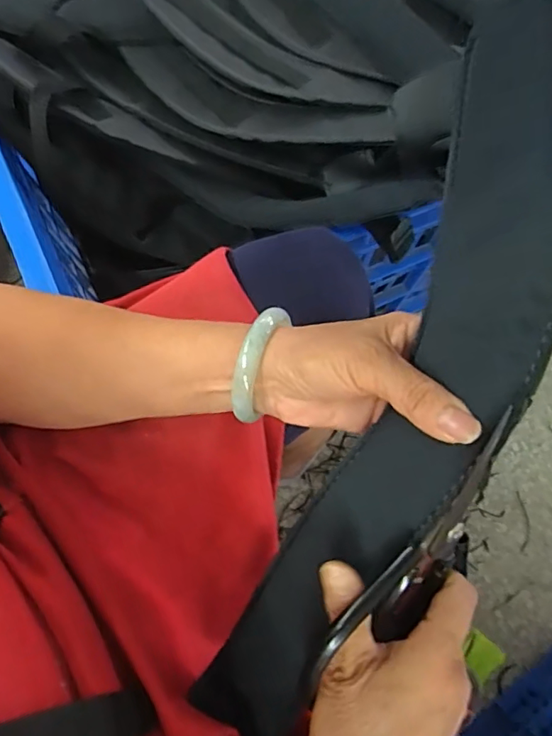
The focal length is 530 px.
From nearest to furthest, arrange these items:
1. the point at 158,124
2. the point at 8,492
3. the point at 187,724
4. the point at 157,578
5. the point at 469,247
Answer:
the point at 469,247 < the point at 187,724 < the point at 8,492 < the point at 157,578 < the point at 158,124

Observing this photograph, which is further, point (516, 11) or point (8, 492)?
point (8, 492)

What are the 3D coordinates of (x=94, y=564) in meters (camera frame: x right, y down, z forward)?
(-0.109, 0.118, 0.310)

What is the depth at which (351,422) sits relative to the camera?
0.31 m

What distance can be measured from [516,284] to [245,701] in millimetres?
285

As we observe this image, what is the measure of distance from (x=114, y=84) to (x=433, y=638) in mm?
558

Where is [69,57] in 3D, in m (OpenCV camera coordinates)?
(-0.208, -0.311, 0.530)

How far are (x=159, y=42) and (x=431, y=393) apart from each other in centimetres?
49.3

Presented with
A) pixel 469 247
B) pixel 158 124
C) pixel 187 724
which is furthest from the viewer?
pixel 158 124

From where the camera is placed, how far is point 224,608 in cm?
36.9

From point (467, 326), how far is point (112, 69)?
0.47 metres

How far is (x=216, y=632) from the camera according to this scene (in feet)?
1.20

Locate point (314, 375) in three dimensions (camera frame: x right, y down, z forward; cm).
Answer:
(2.0, 0.4, 27.4)

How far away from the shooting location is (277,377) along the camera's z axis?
0.947 feet

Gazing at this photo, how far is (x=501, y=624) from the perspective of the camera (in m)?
0.74

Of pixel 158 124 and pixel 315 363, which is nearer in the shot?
pixel 315 363

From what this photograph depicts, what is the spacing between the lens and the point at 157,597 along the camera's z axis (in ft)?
1.15

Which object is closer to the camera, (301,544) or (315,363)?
(315,363)

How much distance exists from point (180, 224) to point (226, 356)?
344 millimetres

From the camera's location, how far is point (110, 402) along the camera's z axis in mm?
314

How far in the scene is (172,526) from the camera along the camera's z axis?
0.37m

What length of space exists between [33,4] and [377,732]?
66.9 cm

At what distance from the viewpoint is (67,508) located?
0.32 m
